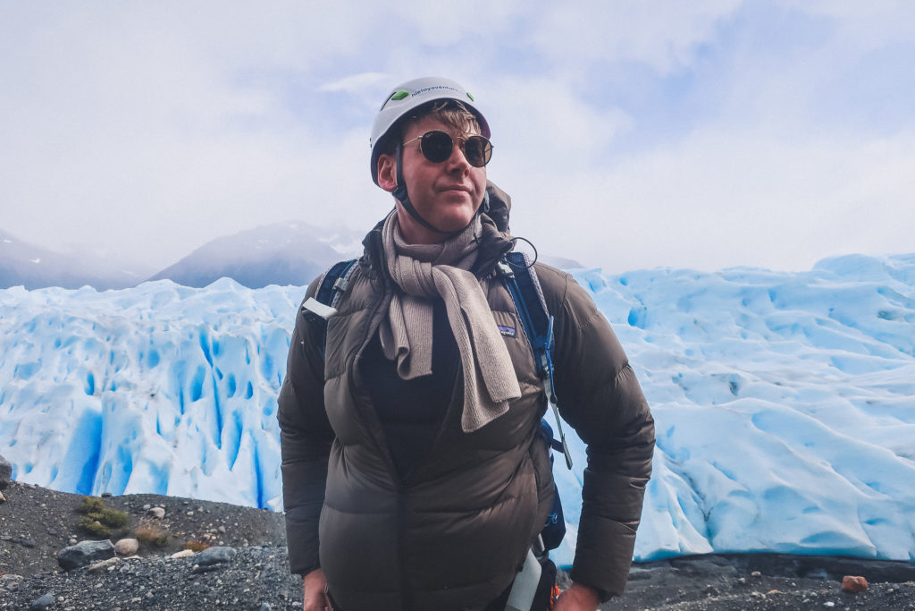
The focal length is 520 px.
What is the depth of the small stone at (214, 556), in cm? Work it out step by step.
Opposite edges: (193, 559), (236, 552)
True size ≈ 40.8 cm
Size in the image = sqrt((236 - 193)^2 + (559 - 552)^2) = 44 px
Depth = focal length * true size / size in the image = 520 * 40.8 / 44 = 482.2 cm
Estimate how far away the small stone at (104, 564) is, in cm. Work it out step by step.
Opposite edges: (88, 569), (120, 559)
True size ≈ 30.8 cm
Size in the image = sqrt((120 - 88)^2 + (569 - 559)^2) = 34 px
Depth = focal length * true size / size in the image = 520 * 30.8 / 34 = 471.1 cm
